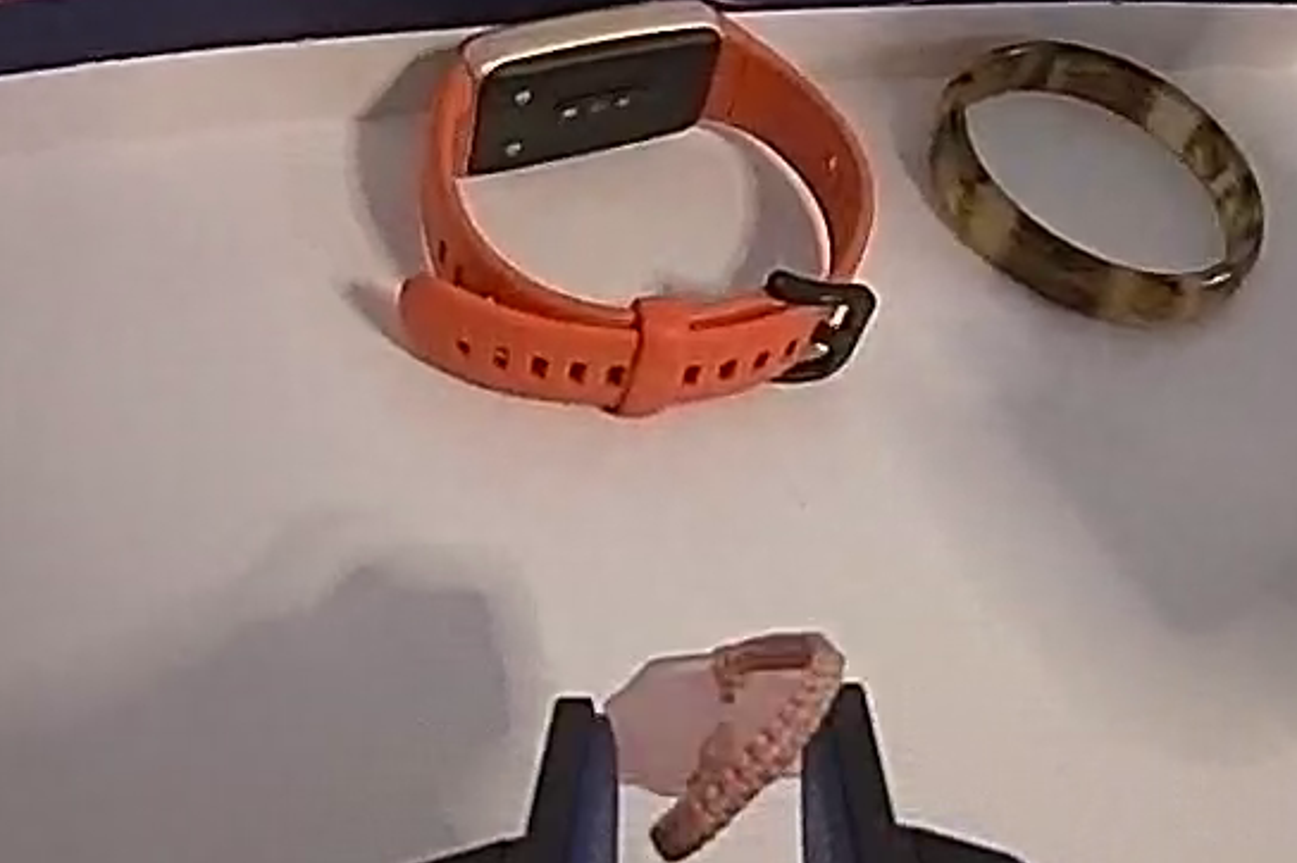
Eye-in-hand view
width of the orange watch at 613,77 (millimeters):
66
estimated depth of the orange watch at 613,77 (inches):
8.6
